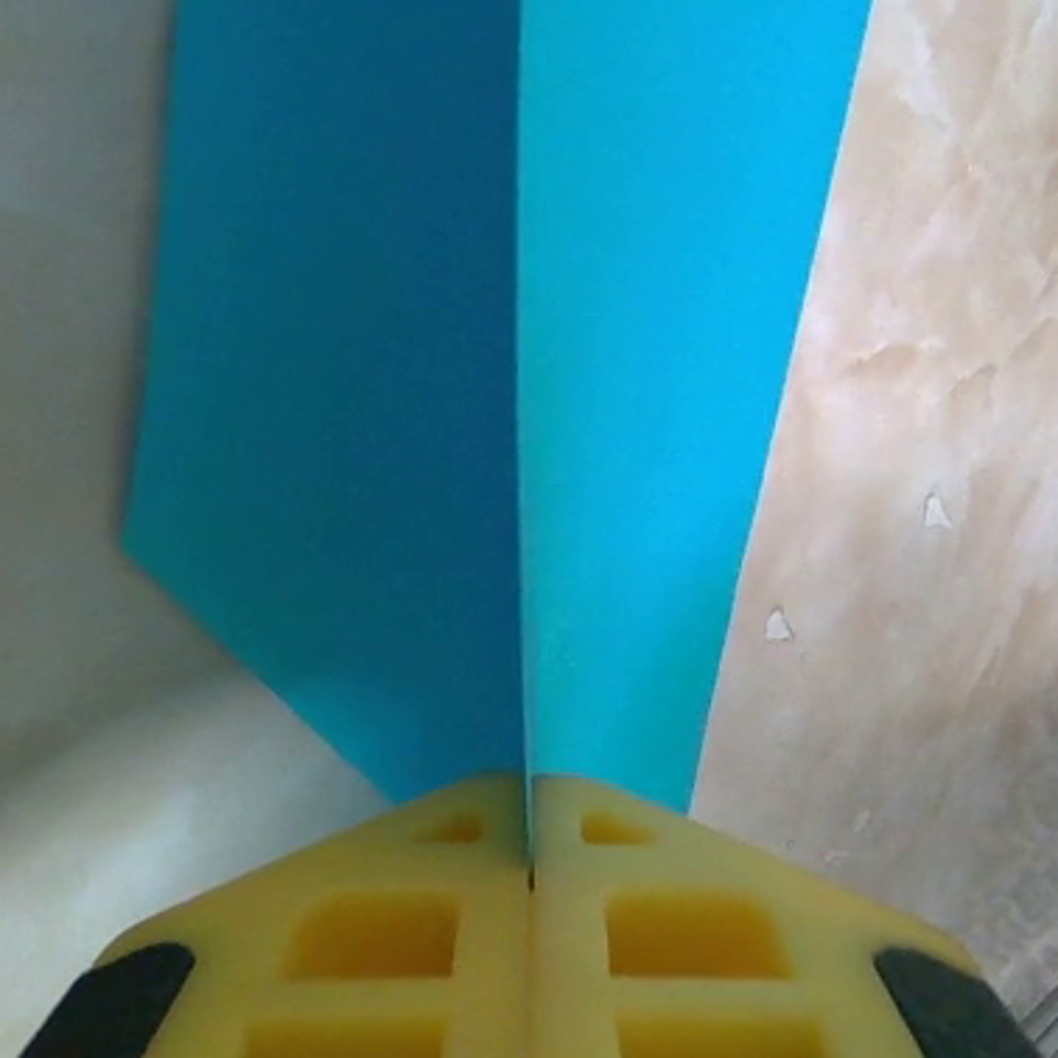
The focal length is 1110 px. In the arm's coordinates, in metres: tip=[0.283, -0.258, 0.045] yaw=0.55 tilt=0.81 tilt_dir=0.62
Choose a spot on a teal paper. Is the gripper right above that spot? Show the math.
Teal paper: pixel (443, 250)
Going straight down, the gripper lands at: (444, 770)
Error right in the picture ≈ 0.002 m
Error up in the picture ≈ 0.048 m
Picture right, in the arm's axes = (cos(yaw), sin(yaw)) = (cos(0.55), sin(0.55)) = (0.853, 0.523)
Picture up, in the arm's axes = (-sin(yaw), cos(yaw)) = (-0.523, 0.853)
Move = error right · picture right + error up · picture up = 0.002 · (0.853, 0.523) + 0.048 · (-0.523, 0.853) = (-0.023, 0.042) m
Goal = tip + move = (0.283, -0.258) + (-0.023, 0.042) = (0.260, -0.216) m
Length of the move = √((-0.023)² + 0.042²) = 0.048 m
Lined up (within 0.02 m)? 0.048 ≥ 0.02, so no
